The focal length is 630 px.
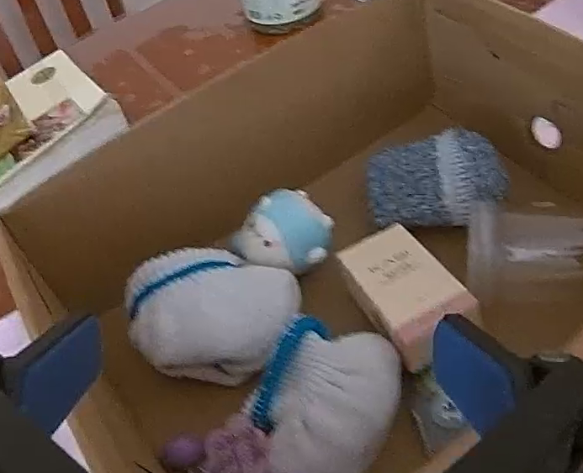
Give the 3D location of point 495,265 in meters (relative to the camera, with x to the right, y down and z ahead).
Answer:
(0.096, 0.015, 0.286)

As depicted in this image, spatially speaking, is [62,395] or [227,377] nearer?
[62,395]

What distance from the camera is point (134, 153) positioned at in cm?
31.1

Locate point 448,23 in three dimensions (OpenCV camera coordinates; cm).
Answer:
(9.7, -12.8, 35.8)

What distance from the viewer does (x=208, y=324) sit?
29.7cm

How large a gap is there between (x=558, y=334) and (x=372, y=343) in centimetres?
9.8

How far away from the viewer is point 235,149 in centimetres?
34.7

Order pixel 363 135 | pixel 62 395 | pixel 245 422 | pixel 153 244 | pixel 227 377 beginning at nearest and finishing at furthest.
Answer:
1. pixel 62 395
2. pixel 245 422
3. pixel 227 377
4. pixel 153 244
5. pixel 363 135

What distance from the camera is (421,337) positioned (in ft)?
0.91

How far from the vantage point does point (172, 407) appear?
0.32m

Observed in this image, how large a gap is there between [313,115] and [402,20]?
0.08 metres

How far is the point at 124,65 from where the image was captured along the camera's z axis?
1.821 ft

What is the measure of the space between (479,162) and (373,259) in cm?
8.0

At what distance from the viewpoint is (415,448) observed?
0.911 feet

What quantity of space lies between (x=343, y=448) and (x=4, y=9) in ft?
3.73

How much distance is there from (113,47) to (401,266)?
0.41 metres

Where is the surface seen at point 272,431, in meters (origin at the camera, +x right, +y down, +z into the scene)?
(-0.008, 0.091, 0.283)

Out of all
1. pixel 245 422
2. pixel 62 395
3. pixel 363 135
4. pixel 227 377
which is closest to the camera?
pixel 62 395

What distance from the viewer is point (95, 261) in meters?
0.34

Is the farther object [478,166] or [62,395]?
[478,166]

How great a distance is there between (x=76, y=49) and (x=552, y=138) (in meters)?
0.47

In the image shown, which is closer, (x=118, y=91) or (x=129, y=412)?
(x=129, y=412)

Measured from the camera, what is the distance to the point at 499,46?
0.34 meters
